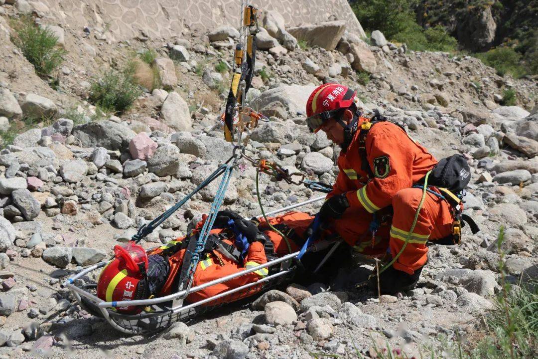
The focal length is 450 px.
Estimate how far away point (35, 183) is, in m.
4.63
